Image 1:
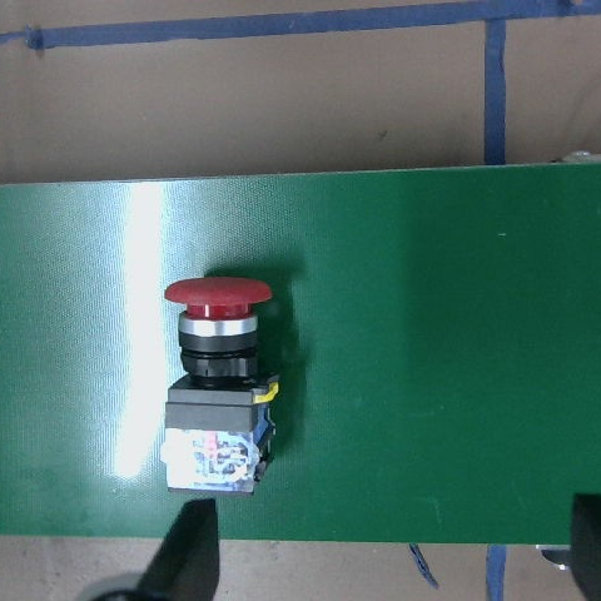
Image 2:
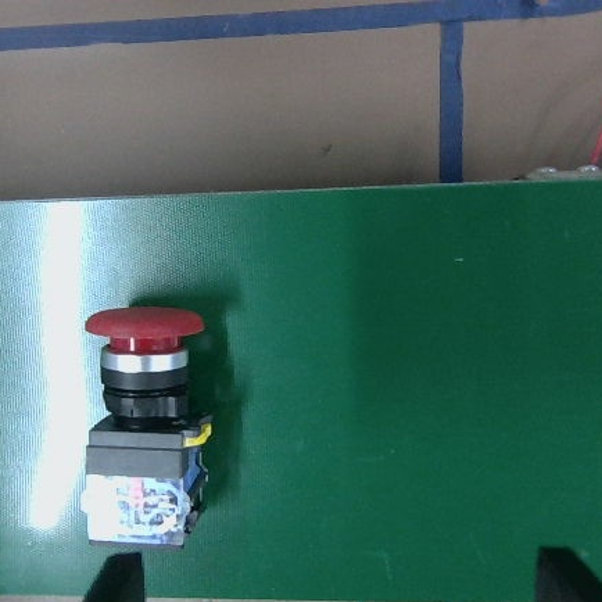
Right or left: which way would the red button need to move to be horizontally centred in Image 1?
Right
